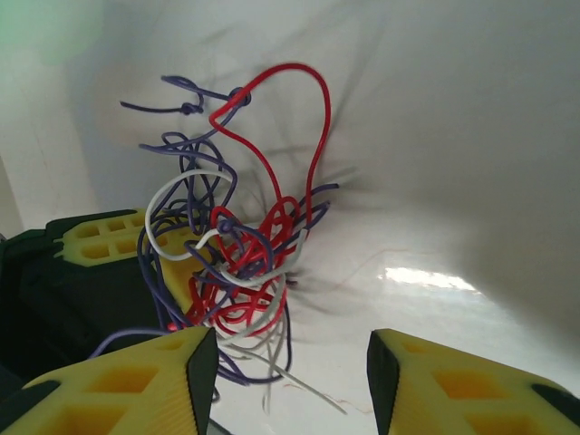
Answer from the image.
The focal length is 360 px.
Pixel (452, 114) or pixel (287, 337): which one is farther away from the camera? Pixel (287, 337).
Estimate the true distance between pixel (76, 95) and pixel (462, 284). 28 cm.
how far between pixel (462, 169) and pixel (306, 115) 6 cm.
